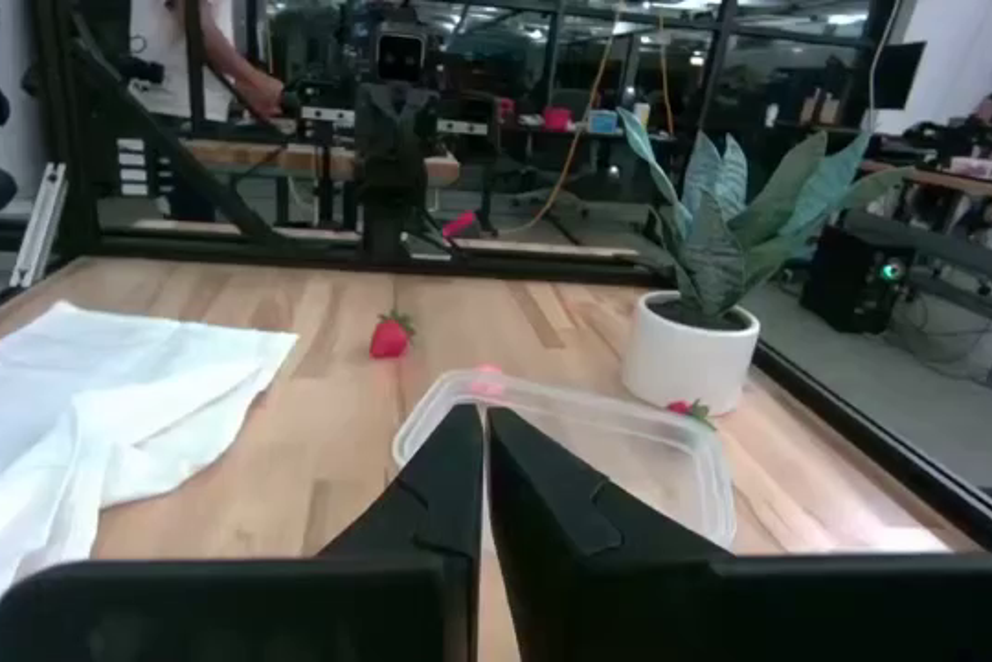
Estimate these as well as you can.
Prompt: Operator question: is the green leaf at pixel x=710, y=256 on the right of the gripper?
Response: yep

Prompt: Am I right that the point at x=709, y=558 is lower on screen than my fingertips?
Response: yep

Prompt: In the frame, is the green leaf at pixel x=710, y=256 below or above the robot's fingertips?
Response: above

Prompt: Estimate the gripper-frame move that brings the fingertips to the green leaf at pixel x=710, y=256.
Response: 19.2 centimetres right, 5.0 centimetres down and 34.4 centimetres forward

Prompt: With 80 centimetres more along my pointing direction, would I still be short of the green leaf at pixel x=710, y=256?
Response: nope

